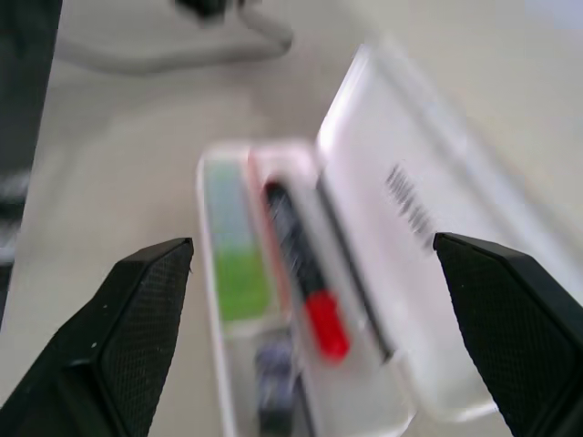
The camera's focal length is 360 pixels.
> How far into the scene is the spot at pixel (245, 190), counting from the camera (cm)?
I'd estimate 24.9 centimeters.
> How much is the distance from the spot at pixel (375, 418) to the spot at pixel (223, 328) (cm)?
8.7 centimeters
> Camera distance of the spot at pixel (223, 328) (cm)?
18.7 centimeters from the camera.
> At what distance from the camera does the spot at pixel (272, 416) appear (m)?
Looks like 0.159 meters.
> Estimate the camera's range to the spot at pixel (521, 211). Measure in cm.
Estimated at 12.9 centimeters.
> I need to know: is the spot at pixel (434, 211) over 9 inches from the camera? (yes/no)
No
